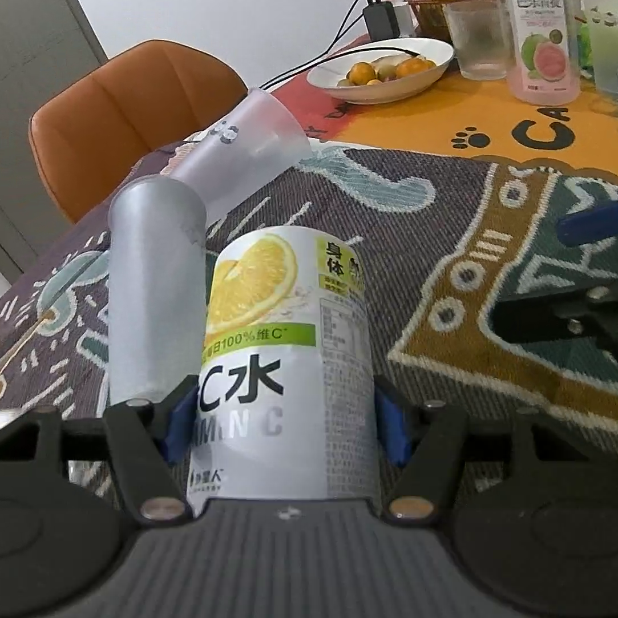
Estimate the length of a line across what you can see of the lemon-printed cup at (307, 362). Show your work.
Actual size ≈ 5.3 cm
Endpoints: (201, 368), (371, 360)
Size in the image = √((371 - 201)² + (368 - 360)²) = 170 px
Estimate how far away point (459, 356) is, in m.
0.208
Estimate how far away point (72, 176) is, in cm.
64.9
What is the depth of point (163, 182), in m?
0.308
